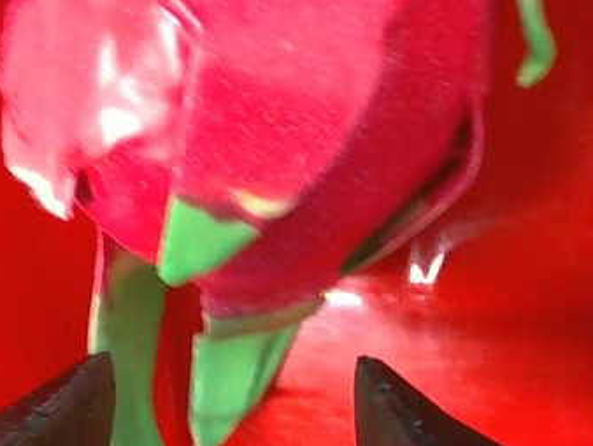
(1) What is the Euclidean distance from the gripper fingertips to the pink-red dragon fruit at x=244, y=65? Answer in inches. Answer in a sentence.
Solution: Measured from the fingertips, the pink-red dragon fruit at x=244, y=65 is 2.9 in away.
